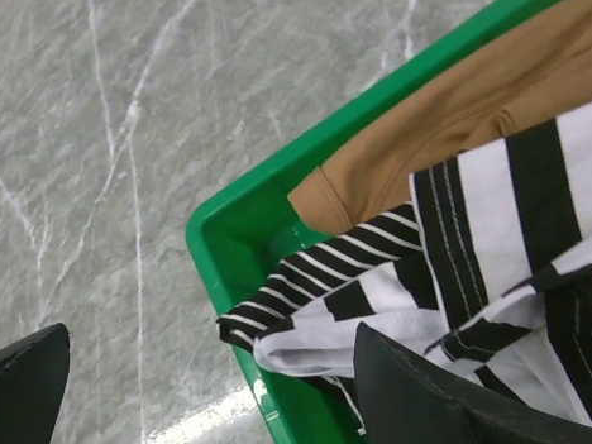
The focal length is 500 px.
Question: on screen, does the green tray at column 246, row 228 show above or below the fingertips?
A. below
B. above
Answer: B.

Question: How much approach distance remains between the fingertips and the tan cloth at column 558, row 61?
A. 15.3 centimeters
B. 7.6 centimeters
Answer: A.

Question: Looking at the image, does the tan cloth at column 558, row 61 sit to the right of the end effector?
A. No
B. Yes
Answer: B.

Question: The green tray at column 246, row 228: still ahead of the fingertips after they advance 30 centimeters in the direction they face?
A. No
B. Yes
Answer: A.

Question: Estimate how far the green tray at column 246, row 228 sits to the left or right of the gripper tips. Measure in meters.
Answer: Right by 0.016 meters.

